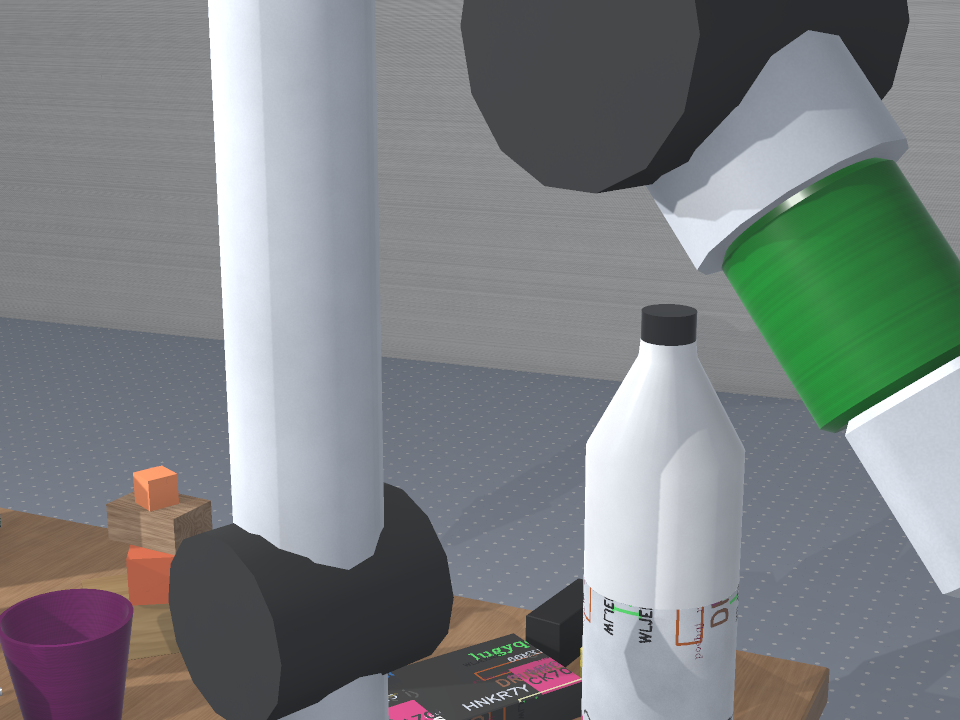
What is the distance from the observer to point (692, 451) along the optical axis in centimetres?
77.7

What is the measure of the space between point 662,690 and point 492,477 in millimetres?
2602

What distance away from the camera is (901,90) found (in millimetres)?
3676

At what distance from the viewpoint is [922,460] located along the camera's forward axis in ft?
1.312

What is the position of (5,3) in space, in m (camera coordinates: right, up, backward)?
(-1.484, 1.115, -4.588)

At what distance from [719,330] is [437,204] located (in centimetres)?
88.5

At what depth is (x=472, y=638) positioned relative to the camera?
1104 mm

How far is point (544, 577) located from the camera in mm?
2866

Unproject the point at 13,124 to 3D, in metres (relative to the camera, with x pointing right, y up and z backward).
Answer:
(-1.493, 0.753, -4.694)

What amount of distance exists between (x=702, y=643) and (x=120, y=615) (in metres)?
0.410

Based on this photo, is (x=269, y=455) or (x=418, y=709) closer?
(x=269, y=455)

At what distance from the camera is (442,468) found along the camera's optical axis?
3.468 m

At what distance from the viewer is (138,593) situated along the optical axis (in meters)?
1.054

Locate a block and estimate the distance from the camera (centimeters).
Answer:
[156,488], 105.9 centimeters

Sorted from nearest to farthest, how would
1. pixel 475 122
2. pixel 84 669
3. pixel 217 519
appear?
pixel 84 669, pixel 217 519, pixel 475 122

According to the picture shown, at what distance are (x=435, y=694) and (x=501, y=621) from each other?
0.569ft

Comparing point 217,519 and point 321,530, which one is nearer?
point 321,530

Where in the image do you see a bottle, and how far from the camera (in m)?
[662,538], 0.784 m

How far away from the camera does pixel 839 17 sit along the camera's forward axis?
0.434 m
